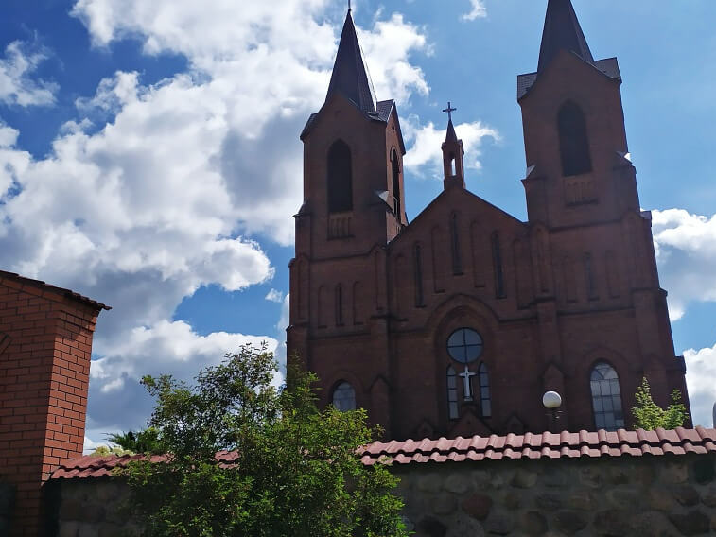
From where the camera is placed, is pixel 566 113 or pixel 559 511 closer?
pixel 559 511

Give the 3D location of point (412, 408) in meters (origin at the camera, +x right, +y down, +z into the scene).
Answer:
(1.89, 4.84, 28.23)

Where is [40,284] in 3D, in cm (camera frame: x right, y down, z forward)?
(-443, 22, 1112)

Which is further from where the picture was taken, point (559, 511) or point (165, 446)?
point (559, 511)

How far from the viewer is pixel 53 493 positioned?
10.6 metres

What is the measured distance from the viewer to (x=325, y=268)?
3099 centimetres

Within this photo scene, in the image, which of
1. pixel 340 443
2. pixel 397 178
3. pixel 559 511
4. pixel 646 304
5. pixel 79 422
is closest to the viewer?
pixel 340 443

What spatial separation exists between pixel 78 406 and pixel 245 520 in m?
5.60

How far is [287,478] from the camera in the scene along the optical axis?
691 cm

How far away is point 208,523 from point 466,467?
152 inches

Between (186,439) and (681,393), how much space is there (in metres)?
21.4

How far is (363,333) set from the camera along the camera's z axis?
2954 cm

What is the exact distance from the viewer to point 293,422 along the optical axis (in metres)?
7.25

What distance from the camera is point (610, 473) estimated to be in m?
9.12

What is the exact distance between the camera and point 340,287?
1206 inches

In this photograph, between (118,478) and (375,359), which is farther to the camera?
(375,359)

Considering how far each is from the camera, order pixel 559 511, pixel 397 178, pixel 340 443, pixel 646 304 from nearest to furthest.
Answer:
pixel 340 443 < pixel 559 511 < pixel 646 304 < pixel 397 178

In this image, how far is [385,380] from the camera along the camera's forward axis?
2824 cm

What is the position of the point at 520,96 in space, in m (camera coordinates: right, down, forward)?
(6.36, -6.73, 31.76)

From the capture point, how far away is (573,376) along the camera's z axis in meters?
26.8

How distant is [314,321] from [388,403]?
174 inches

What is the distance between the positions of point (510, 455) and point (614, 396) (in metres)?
18.4

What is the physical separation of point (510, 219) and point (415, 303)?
15.0 ft
